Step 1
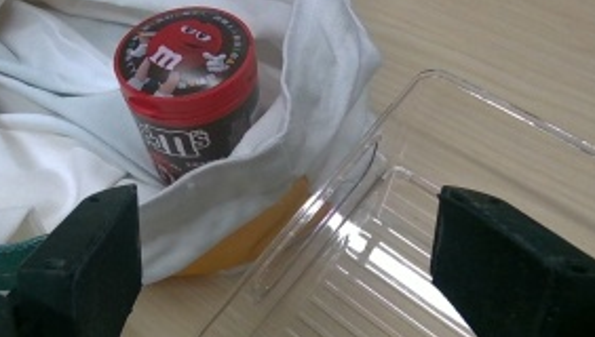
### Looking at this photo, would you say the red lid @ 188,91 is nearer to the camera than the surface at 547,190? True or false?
True

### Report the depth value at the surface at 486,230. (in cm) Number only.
8.8

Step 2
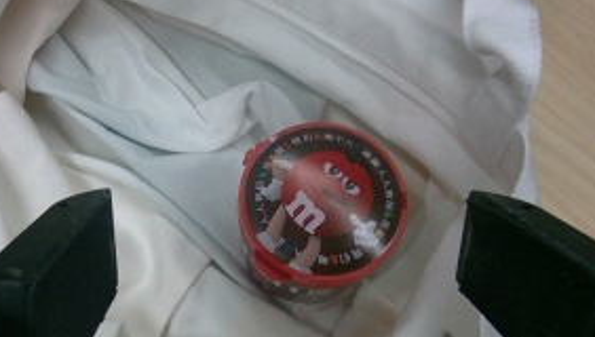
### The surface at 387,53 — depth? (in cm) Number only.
20.9

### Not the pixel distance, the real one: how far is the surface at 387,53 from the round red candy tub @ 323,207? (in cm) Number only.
8.1

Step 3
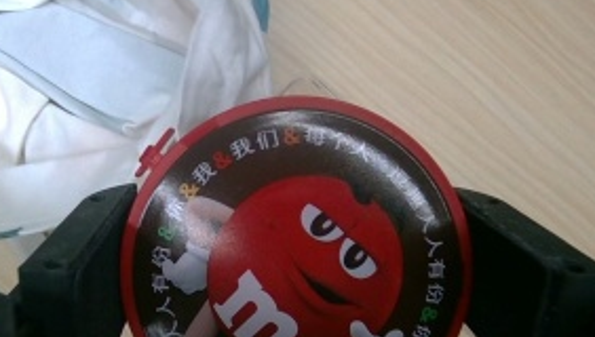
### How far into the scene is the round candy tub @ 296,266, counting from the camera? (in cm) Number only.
6.8

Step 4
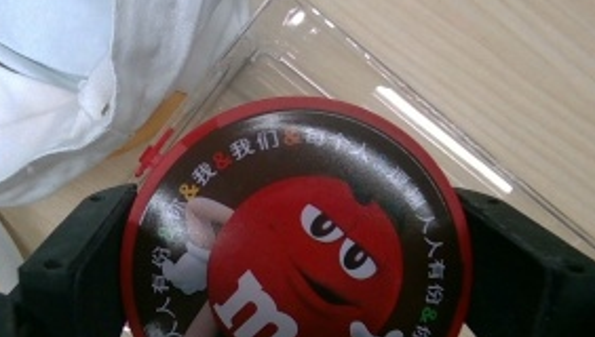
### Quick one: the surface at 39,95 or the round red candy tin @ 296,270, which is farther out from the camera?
surface at 39,95

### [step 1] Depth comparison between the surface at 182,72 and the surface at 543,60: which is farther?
surface at 543,60

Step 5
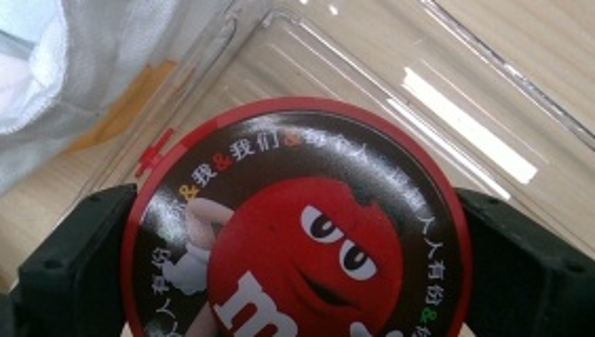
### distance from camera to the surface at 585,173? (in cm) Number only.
24.4

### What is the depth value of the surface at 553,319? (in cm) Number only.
6.6

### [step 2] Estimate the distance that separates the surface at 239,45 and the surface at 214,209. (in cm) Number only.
9.7

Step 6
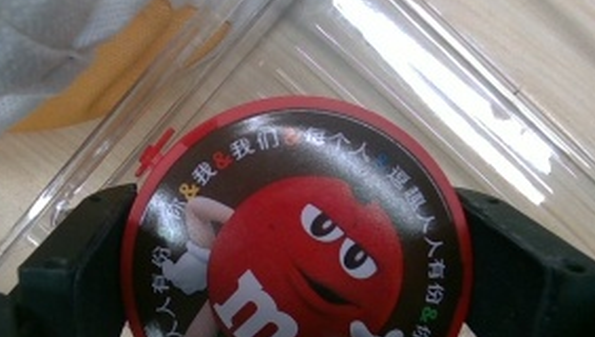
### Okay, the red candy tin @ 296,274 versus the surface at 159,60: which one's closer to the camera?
red candy tin @ 296,274

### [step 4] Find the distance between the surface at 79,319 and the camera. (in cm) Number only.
5.9

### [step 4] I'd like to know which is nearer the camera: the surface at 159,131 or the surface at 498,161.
surface at 159,131

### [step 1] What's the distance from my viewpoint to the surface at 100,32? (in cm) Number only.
31.2

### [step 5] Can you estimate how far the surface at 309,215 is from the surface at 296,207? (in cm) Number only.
0.2

